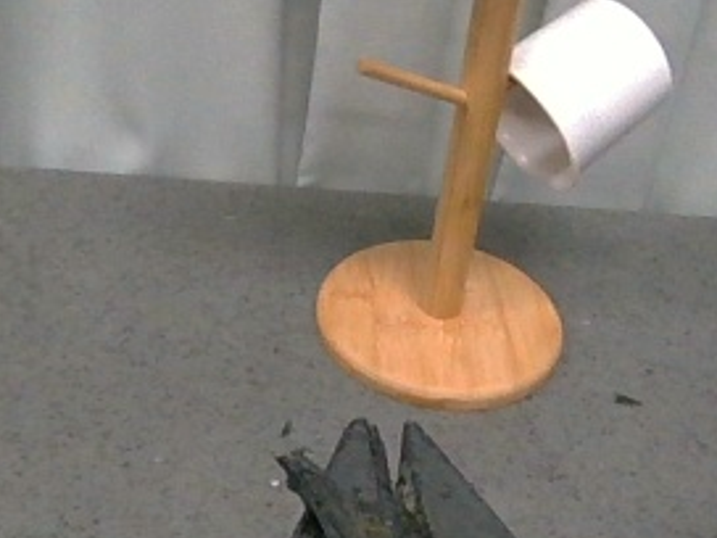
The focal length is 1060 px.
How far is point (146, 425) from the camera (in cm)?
49.2
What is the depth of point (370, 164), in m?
0.668
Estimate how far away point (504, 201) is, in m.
0.683
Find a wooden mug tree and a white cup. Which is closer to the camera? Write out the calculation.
Wooden mug tree: at (436, 323), depth ≈ 55.1 cm
White cup: at (586, 77), depth ≈ 47.7 cm
Comparison: 47.7 < 55.1
Closer to the camera: white cup
